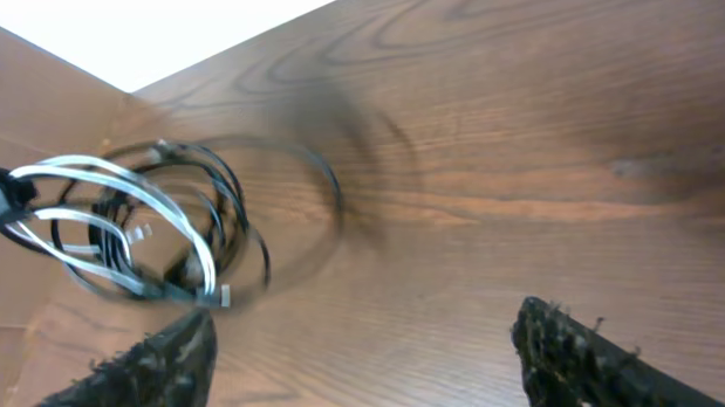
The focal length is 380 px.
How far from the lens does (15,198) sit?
0.743ft

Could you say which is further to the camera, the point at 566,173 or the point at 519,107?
the point at 519,107

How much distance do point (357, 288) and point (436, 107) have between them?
8.03 inches

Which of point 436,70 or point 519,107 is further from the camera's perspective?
point 436,70

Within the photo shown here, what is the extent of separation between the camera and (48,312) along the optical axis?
81.4 centimetres

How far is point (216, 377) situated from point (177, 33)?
2.043ft

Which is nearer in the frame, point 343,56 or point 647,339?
point 647,339

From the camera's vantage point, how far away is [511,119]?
0.347 m

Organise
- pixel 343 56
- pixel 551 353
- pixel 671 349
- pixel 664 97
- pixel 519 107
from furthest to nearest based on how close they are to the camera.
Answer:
pixel 343 56, pixel 519 107, pixel 664 97, pixel 671 349, pixel 551 353

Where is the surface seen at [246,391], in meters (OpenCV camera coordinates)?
(-0.130, 0.211, 0.421)

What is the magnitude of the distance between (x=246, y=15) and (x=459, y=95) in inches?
17.29

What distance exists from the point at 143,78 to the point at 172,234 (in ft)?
1.656

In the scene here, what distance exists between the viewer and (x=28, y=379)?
0.762 meters

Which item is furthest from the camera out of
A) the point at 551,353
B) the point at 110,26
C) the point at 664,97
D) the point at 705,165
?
the point at 110,26

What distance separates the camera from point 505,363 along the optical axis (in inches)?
11.25

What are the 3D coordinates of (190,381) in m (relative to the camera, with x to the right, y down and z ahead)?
(-0.037, 0.039, 0.081)

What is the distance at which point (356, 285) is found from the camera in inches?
15.08

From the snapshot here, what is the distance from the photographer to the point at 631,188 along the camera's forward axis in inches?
10.87

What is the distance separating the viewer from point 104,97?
946mm

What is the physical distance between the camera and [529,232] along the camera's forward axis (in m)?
0.306

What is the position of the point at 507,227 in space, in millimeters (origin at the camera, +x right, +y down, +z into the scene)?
(121, 20, 317)

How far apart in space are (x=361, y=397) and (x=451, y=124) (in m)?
0.272

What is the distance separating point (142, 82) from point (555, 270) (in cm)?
99.6
